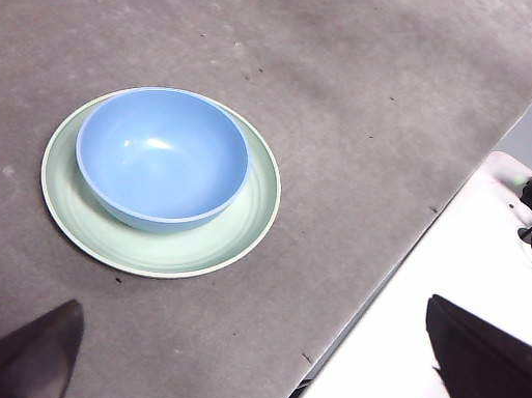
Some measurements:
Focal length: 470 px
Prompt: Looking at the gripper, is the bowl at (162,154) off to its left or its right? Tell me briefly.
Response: Left.

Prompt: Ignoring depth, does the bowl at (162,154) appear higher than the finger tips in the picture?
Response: Yes.

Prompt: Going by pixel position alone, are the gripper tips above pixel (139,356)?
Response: Yes.

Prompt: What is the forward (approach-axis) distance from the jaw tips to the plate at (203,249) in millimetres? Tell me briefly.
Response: Roughly 251 millimetres ahead of the tips.

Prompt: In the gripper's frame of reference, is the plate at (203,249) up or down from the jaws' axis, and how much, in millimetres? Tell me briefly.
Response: You'd move 109 millimetres down.

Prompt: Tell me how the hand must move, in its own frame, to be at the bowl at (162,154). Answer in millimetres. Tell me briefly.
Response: Shift 90 millimetres left, 46 millimetres down and 322 millimetres forward.

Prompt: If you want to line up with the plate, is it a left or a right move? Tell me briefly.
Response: Confirmed: left.

